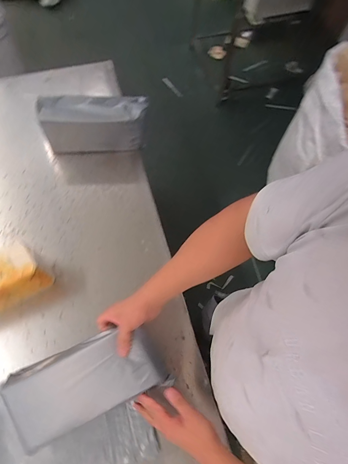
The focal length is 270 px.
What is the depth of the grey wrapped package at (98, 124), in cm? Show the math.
Opposite edges: (36, 113), (145, 113)
Physical size ≈ 32.9 cm
Size in pixels = 145 - 36 = 109 px
Distance = focal length · physical size / size in pixels = 270 · 32.9 / 109 = 81.5 cm
